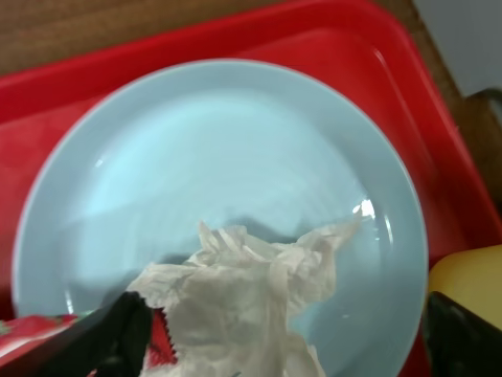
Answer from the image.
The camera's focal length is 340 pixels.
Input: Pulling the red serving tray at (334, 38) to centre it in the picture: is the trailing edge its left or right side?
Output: right
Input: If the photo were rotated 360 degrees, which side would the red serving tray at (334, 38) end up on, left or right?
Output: right
